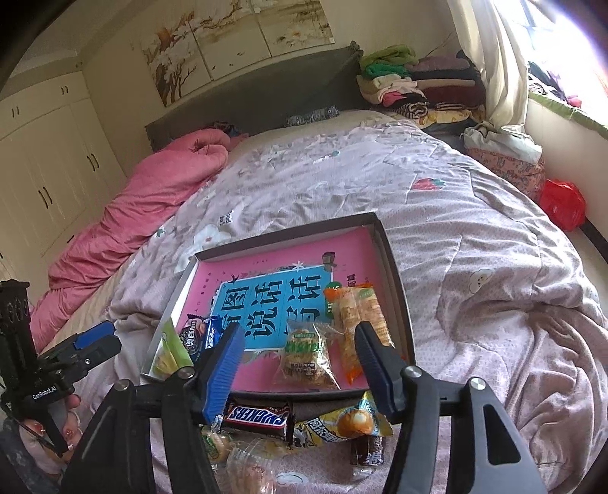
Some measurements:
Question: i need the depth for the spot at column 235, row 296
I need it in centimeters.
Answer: Around 31.3 cm.

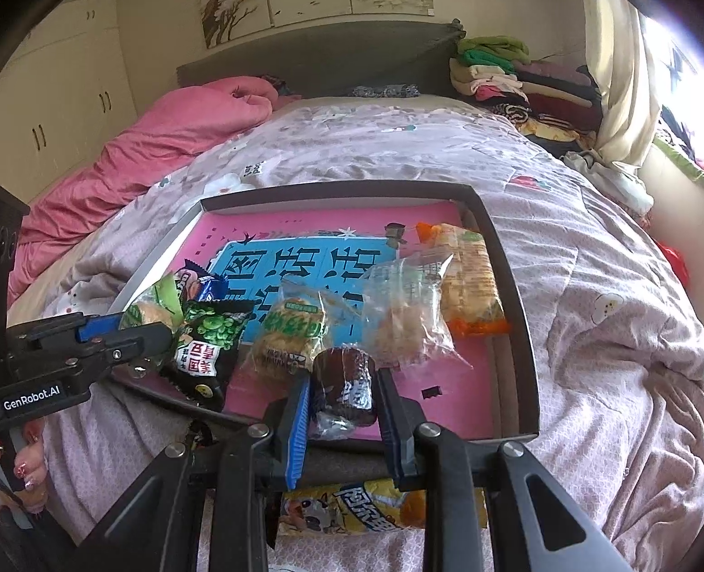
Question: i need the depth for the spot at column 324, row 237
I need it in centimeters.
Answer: Around 24.5 cm.

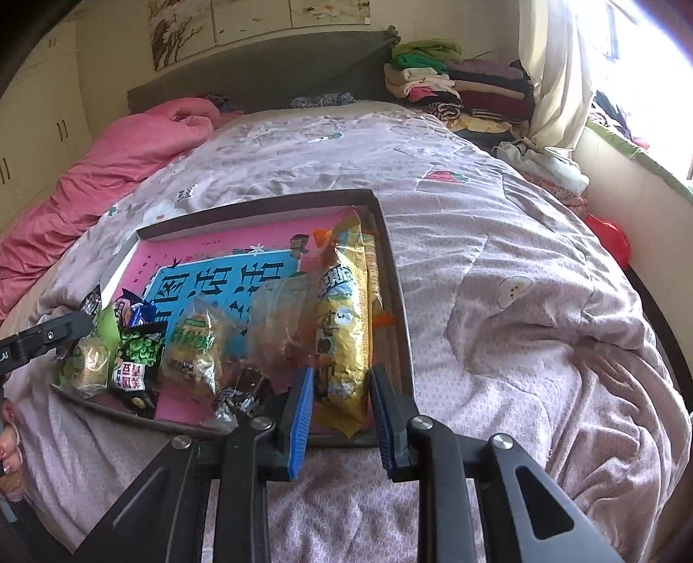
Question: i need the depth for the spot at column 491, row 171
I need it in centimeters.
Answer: Around 41.2 cm.

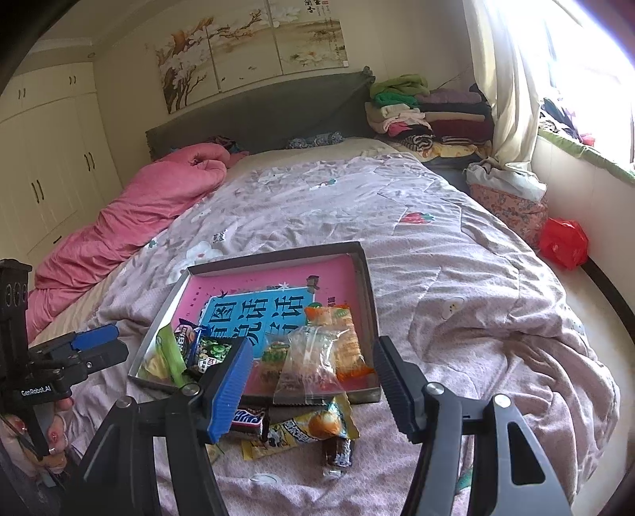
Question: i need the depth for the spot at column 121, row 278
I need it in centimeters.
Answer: Around 48.6 cm.

